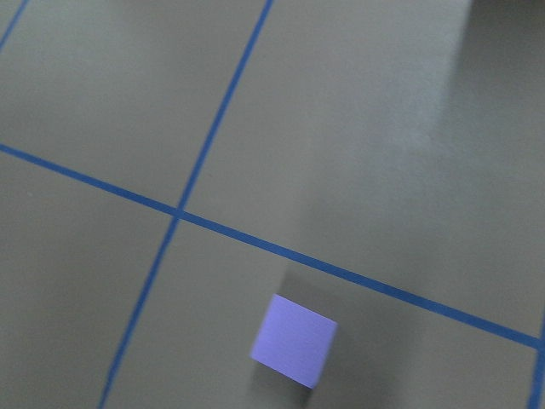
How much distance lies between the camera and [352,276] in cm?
41.4

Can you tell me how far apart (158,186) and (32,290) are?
0.200m

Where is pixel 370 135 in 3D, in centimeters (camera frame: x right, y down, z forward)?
(11.3, -7.8, 45.3)

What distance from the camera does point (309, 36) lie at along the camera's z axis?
1.651 feet

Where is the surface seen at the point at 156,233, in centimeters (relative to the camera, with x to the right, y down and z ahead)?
(-14.0, 3.6, 47.1)

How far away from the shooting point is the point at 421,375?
378 millimetres

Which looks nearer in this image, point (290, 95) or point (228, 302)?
point (228, 302)

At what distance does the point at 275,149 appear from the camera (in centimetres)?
47.2

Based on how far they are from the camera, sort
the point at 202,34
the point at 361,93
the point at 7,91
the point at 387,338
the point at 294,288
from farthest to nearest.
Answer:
1. the point at 7,91
2. the point at 202,34
3. the point at 361,93
4. the point at 294,288
5. the point at 387,338

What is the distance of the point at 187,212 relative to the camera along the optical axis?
1.548ft

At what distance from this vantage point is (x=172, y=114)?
509 millimetres

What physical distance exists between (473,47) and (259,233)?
33.1cm

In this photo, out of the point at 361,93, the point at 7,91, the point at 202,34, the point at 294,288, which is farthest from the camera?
the point at 7,91

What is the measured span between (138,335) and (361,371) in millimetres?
246

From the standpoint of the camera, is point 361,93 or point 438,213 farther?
point 361,93

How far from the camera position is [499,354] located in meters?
0.369

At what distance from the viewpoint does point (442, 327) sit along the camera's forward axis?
385 mm

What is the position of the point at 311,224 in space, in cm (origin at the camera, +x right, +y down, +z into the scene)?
(4.3, 2.4, 43.9)

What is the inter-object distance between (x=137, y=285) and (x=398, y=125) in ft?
1.158

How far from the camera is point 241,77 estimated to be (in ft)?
1.657

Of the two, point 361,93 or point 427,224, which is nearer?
point 427,224

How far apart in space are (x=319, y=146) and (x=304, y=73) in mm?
101

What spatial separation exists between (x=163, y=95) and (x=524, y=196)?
44.1 centimetres
